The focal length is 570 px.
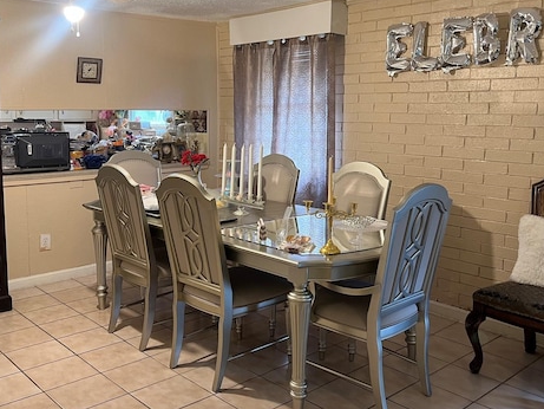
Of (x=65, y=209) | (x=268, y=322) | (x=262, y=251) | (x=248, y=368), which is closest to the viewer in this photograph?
(x=262, y=251)

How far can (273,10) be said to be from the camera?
4639 millimetres

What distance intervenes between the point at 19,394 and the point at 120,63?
290cm

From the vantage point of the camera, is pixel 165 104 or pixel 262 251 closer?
pixel 262 251

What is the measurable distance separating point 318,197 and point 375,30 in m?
1.34

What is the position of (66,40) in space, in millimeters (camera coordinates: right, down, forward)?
(-1641, -1306, 4474)

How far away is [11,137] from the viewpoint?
14.0ft

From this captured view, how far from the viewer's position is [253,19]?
480 centimetres

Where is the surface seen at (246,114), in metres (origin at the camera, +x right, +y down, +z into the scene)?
(-0.23, -0.81, 5.06)

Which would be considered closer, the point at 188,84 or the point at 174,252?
the point at 174,252

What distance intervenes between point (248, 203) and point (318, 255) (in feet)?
4.14

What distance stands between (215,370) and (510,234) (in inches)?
76.9

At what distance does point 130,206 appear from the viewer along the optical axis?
3231 mm

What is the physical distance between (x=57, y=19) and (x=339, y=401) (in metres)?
3.52

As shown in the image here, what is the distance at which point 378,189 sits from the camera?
11.5 feet

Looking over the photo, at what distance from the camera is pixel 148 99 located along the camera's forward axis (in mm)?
5029

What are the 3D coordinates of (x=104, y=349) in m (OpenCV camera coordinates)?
(-0.98, 0.84, 3.38)

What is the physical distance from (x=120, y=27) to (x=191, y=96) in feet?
2.94

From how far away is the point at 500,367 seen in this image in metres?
3.19

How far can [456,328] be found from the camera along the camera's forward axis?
12.3ft

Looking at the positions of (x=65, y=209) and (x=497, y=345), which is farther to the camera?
(x=65, y=209)

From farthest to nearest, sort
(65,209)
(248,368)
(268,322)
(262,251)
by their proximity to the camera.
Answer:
(65,209) > (268,322) > (248,368) > (262,251)

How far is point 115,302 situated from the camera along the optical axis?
3.61 metres
